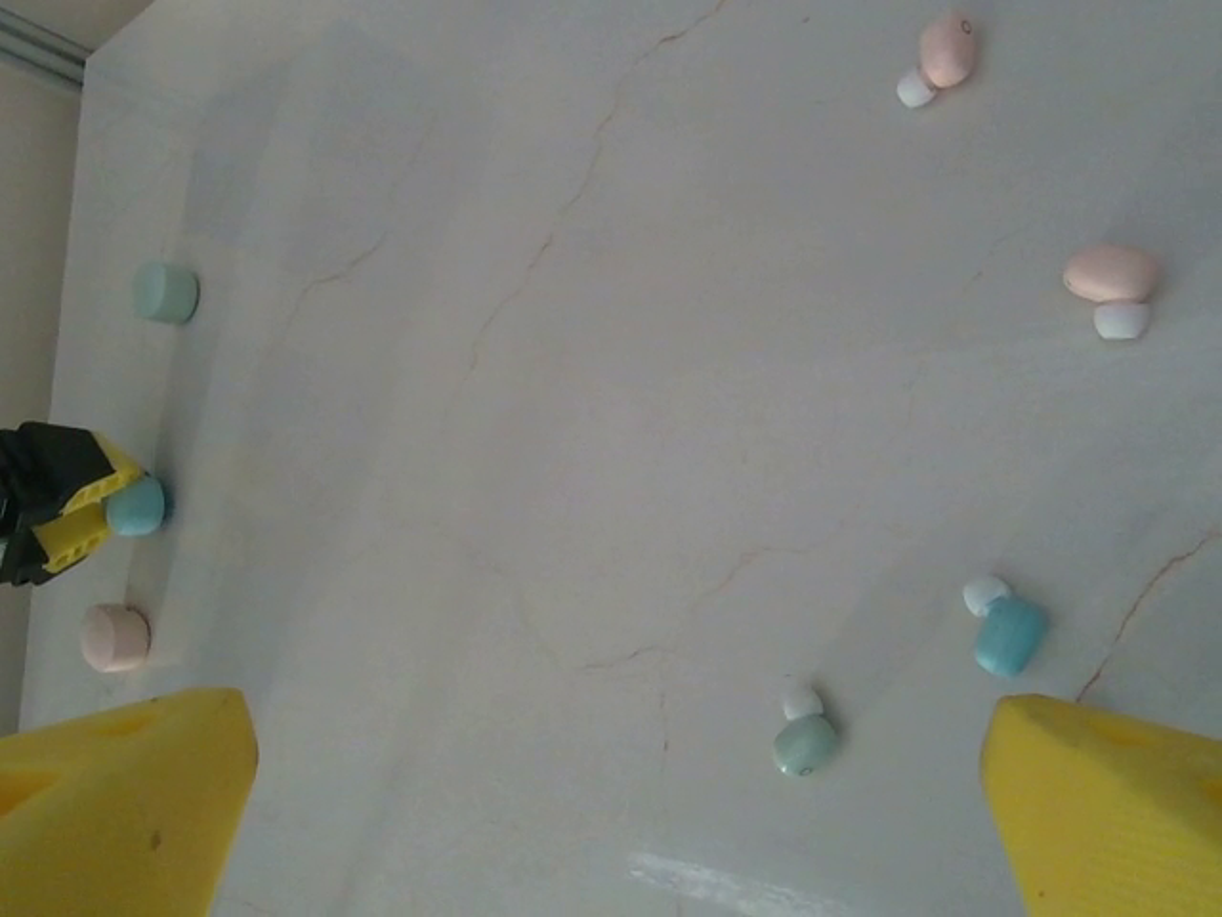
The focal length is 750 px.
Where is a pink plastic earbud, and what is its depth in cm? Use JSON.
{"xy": [948, 39], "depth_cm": 22.3}
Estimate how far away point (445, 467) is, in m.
0.356
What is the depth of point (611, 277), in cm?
30.7
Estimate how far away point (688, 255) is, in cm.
28.6
